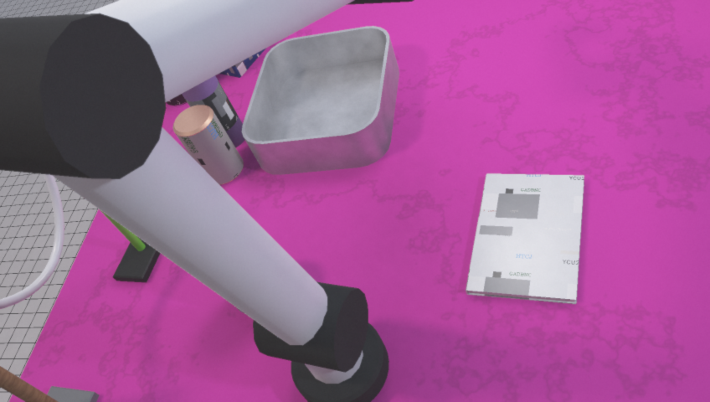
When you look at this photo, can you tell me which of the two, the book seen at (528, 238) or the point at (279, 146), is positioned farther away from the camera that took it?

It's the point at (279, 146).

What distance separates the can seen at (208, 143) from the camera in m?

It's 0.96 m away.

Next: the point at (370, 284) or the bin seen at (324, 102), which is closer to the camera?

It looks like the point at (370, 284) is nearer.

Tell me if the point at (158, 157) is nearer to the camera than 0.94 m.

yes

